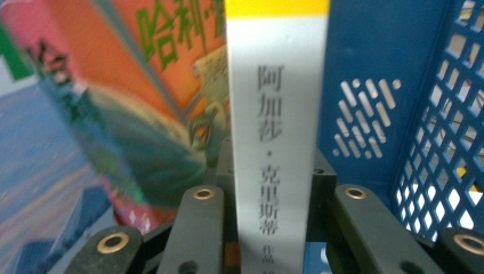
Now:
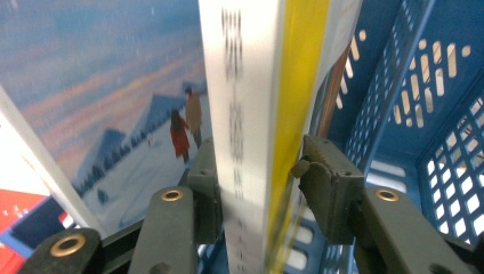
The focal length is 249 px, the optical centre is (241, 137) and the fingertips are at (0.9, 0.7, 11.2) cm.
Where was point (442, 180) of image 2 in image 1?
[409, 212]
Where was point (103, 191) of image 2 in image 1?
out of view
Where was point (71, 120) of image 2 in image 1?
out of view
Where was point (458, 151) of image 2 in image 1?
[415, 181]
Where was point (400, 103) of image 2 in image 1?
[353, 138]
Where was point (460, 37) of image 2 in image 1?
[387, 72]
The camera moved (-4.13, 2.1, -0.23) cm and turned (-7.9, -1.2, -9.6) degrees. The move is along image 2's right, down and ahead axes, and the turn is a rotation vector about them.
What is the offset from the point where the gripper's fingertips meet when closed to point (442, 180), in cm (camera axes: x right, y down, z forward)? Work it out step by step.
In image 1: (409, 212)
Lens distortion: small
Without the rotation = (409, 212) rotated by (7.9, 1.2, 9.6) degrees = (398, 203)
Shift in x = 398 - 442 = -44 px
Pixels from centre = 398 - 241 = 157 px
Depth = (focal length × move right - pixels from centre × move ahead) / shift = (249 × (-4.13) - 157 × (-0.23)) / (-44) = (-1028.37 - (-36.11)) / (-44) = -992.26 / (-44) = 22.6 cm
Right of the camera ≈ 18.4 cm
Down from the camera ≈ 4.0 cm
From the fingertips = (right, down, depth) - fingertips = (18.4, 4.0, 22.6) - (0.9, 0.7, 11.2) = (17.5, 3.3, 11.4) cm
Is that point where the fingertips would close? no
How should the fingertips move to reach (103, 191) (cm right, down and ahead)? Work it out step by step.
In image 1: out of view, so can't triangulate
Estimated depth ≈ 14.5 cm
Right of the camera = (x - centre x) × depth / focal length = (103 - 241) × 14.5 / 249 = -8.0 cm
Down from the camera = (y - centre y) × depth / focal length = (191 - 137) × 14.5 / 249 = 3.1 cm
From the fingertips = (right, down, depth) - fingertips = (-8.0, 3.1, 14.5) - (0.9, 0.7, 11.2) = (-8.9, 2.4, 3.3) cm
Is that point where the fingertips would close? no
